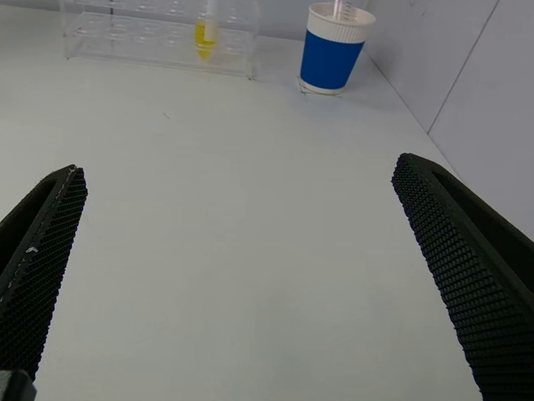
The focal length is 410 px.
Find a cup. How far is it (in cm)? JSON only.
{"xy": [333, 36], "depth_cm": 45.6}
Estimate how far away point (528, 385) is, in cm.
7.0
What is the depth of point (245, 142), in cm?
40.1
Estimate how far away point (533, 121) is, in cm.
31.7
